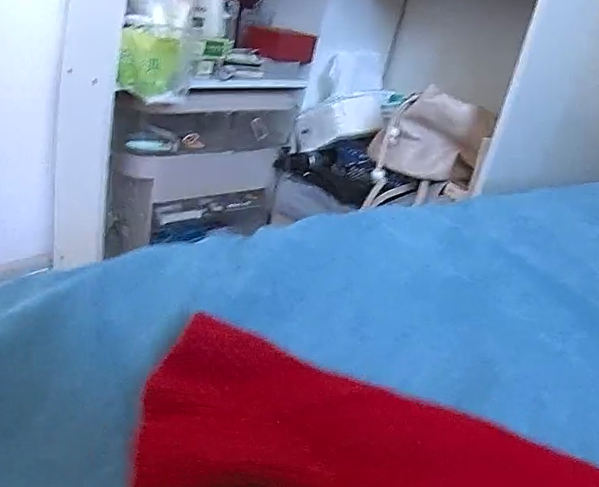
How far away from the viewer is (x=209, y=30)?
32.54 inches

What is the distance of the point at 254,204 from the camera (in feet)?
3.17

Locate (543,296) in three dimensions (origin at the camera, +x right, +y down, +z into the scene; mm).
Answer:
(136, 26, 310)

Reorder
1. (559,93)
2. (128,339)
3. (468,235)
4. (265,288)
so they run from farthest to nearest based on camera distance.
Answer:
(559,93), (468,235), (265,288), (128,339)

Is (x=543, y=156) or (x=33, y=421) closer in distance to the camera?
(x=33, y=421)

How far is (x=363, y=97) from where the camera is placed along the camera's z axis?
36.10 inches

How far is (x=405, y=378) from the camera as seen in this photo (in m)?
0.22

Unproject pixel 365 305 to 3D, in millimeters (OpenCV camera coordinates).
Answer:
(29, 28, 262)

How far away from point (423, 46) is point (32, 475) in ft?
3.14

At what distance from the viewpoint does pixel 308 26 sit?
91.9cm

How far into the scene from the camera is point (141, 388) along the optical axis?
189 millimetres

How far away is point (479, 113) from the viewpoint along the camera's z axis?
0.79 m

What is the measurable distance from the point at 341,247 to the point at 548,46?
578 mm

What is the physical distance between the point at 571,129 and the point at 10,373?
94.0cm

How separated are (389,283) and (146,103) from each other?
1.752 ft

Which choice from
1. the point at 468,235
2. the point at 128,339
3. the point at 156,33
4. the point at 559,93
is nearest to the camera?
the point at 128,339

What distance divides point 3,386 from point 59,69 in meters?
0.74

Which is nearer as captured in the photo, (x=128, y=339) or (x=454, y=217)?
(x=128, y=339)

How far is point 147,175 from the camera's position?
78.6 centimetres

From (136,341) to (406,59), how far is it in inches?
35.50

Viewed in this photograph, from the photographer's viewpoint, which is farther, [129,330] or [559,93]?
[559,93]

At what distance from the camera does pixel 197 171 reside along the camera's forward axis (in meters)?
0.85

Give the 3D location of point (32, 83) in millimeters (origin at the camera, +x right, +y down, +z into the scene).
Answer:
(-390, -254, 790)
